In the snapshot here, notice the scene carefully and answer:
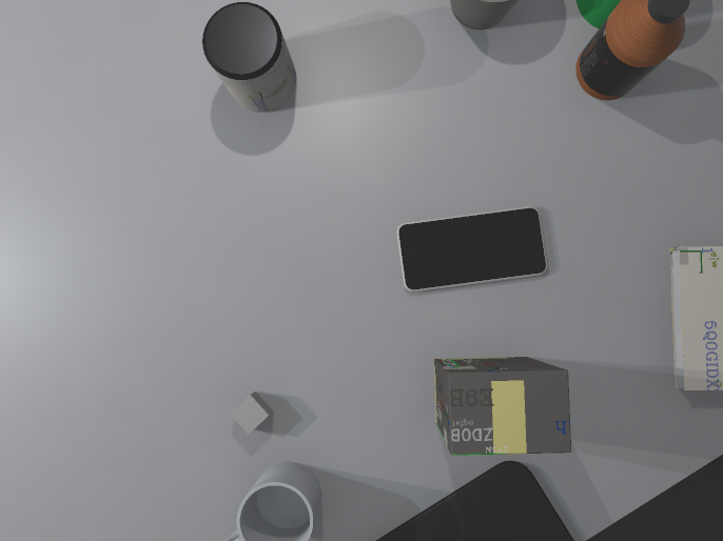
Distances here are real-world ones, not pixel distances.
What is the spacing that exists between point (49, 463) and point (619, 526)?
571mm

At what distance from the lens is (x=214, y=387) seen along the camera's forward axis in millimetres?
720

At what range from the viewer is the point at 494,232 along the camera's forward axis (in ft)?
2.332

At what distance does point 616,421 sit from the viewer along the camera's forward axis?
0.703m

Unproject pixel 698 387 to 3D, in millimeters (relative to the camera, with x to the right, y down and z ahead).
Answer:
(340, 118, 679)

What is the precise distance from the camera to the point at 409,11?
2.415ft

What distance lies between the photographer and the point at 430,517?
0.694 m

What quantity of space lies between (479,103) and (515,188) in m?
0.100

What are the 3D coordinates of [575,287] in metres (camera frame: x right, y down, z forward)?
(0.226, 0.018, 0.713)

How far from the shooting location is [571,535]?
2.290 ft

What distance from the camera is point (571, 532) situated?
2.290 ft

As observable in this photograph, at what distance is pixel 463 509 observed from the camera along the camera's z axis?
0.693m

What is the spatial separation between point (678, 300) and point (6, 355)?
70.6 cm

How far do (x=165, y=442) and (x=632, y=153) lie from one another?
0.581 metres

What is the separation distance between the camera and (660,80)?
722mm

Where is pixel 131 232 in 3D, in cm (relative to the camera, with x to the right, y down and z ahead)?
(-24.6, -4.1, 73.2)

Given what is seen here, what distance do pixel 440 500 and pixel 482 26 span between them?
0.499 metres
